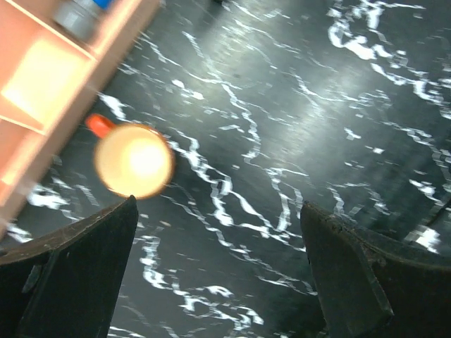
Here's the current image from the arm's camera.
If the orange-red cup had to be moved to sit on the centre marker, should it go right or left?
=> right
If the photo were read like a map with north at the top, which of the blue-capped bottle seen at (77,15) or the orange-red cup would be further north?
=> the blue-capped bottle
